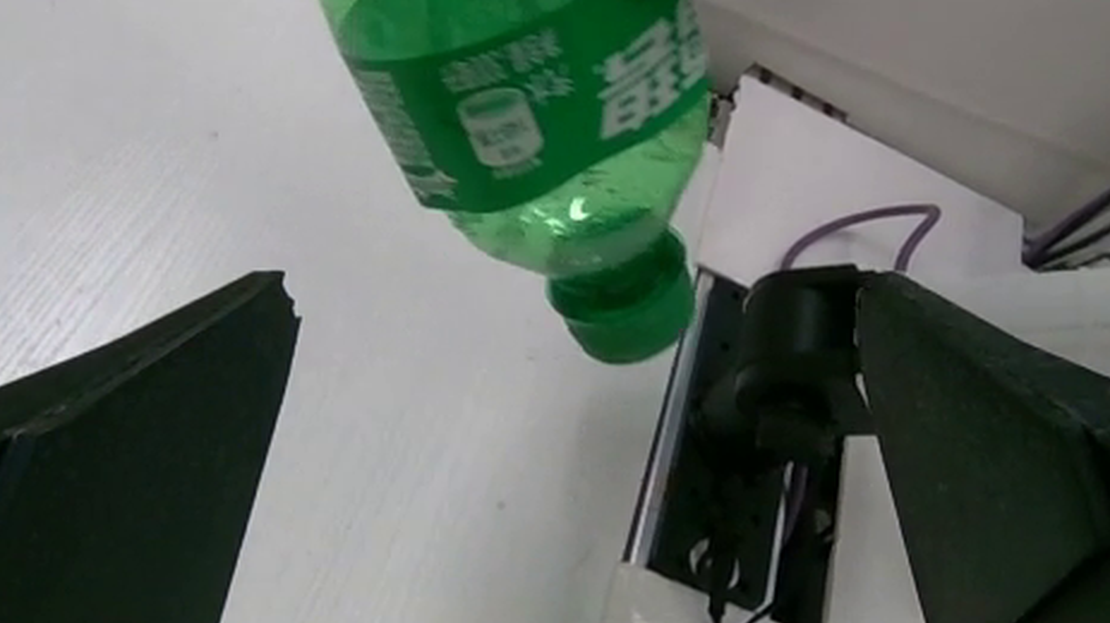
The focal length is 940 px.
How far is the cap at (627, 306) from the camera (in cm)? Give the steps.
Actual size ≈ 3.0 cm
Edges: (572, 331), (691, 279)
Apparent size = √((691 − 572)² + (331 − 279)²) = 130 px
Distance = focal length × actual size / apparent size = 940 × 3.0 / 130 = 21.7 cm
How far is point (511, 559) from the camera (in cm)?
48.9
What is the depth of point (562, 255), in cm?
18.6
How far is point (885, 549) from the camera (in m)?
0.572
